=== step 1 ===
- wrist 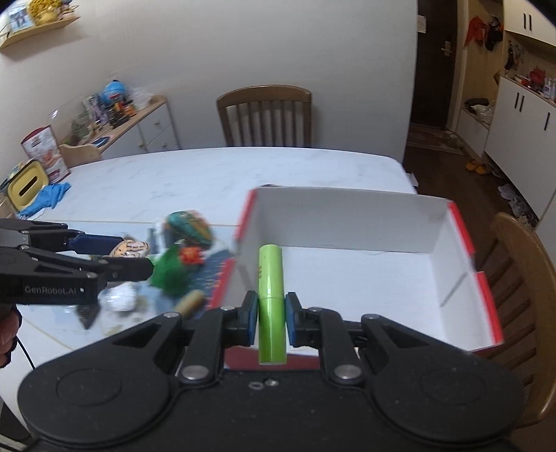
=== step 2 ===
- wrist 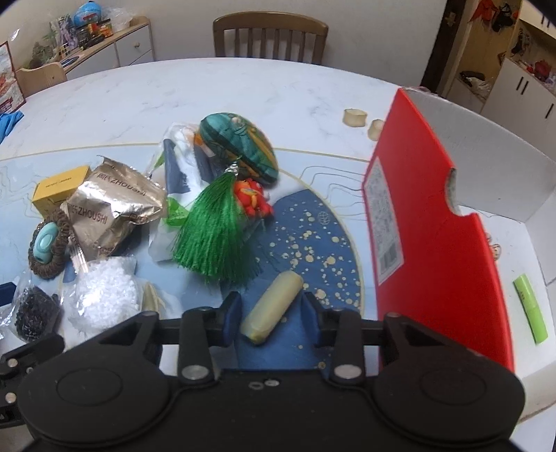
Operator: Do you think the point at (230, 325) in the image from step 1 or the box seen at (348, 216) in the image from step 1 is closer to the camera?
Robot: the point at (230, 325) in the image from step 1
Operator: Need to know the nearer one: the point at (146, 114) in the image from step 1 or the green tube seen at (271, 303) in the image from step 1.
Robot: the green tube seen at (271, 303) in the image from step 1
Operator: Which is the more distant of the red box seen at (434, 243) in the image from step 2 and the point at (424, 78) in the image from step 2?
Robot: the point at (424, 78) in the image from step 2
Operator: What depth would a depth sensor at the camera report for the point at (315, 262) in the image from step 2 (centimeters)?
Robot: 18.9 centimeters
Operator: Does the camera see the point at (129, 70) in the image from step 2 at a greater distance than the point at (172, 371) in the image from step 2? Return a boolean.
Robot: true
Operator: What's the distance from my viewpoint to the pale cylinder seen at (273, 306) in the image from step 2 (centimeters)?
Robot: 14.7 centimeters
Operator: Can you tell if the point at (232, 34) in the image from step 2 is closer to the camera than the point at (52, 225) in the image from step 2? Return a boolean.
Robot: false
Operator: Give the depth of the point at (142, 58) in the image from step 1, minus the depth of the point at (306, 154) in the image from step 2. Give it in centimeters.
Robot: 72.6 centimeters
